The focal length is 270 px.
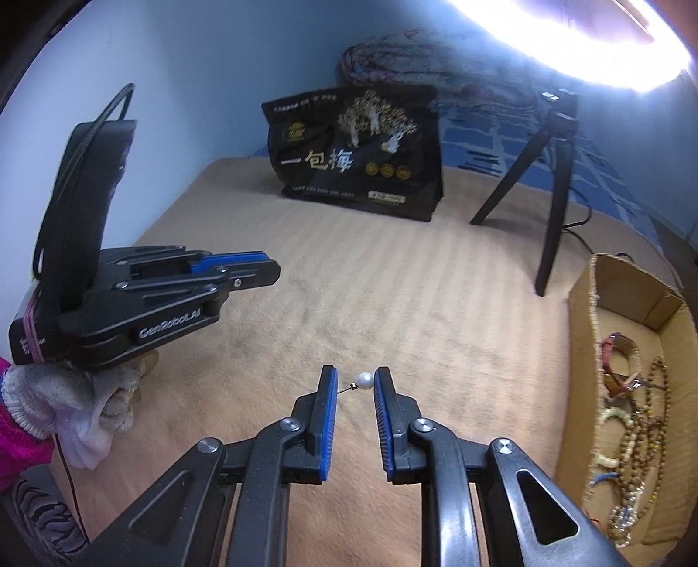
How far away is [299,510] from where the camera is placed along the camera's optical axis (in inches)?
5.69

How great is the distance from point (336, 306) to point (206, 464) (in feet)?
0.651

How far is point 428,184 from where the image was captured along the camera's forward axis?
27.2 centimetres

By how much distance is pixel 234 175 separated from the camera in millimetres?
474

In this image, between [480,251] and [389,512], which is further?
[480,251]

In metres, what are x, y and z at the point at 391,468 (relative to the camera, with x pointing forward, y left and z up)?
(0.067, -0.012, -0.048)

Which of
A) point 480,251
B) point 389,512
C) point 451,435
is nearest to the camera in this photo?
point 451,435

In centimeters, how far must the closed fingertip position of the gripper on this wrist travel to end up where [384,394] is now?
3.2

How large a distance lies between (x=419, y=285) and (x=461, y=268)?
5.0 cm

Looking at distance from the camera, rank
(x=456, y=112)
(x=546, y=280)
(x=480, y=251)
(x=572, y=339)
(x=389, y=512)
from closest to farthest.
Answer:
(x=389, y=512)
(x=572, y=339)
(x=546, y=280)
(x=480, y=251)
(x=456, y=112)

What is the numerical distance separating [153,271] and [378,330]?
18.1 centimetres

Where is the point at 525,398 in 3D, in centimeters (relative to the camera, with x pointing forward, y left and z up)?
(16.8, -13.6, -7.5)

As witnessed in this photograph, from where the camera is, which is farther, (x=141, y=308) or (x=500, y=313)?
(x=500, y=313)

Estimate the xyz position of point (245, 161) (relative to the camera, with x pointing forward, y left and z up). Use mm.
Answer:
(502, 234, 314)

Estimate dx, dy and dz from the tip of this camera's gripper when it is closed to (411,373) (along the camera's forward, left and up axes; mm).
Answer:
(70, -45, -18)

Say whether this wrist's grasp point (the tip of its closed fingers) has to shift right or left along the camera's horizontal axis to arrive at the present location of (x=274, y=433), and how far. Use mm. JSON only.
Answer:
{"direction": "left", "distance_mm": 25}

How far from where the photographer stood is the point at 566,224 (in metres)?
0.275

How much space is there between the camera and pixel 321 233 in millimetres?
317

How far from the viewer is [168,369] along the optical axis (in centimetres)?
22.9

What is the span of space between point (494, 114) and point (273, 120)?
797 mm

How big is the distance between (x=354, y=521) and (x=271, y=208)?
391mm

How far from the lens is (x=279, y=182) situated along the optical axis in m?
0.418

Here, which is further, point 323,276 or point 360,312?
point 323,276

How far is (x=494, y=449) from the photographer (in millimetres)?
65

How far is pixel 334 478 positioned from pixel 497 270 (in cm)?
24.3

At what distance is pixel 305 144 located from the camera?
12.35 inches

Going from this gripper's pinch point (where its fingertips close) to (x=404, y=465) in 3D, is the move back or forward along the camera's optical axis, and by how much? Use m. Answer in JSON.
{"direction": "back", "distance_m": 0.062}
